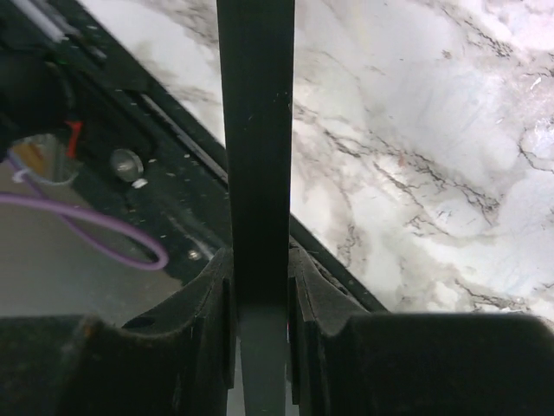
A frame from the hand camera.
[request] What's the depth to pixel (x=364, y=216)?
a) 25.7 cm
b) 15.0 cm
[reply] a
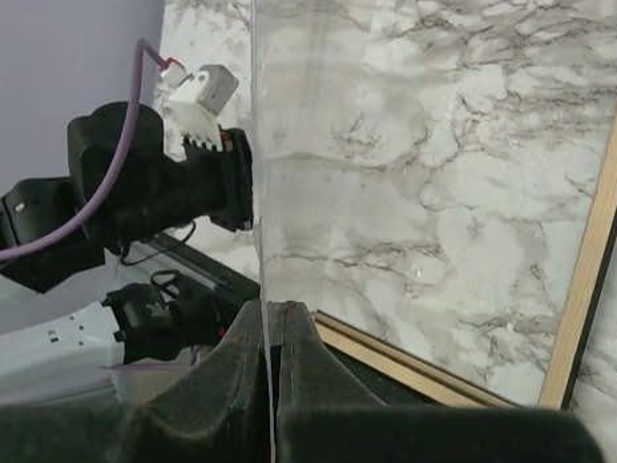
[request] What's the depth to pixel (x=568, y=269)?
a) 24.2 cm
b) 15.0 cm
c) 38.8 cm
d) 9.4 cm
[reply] c
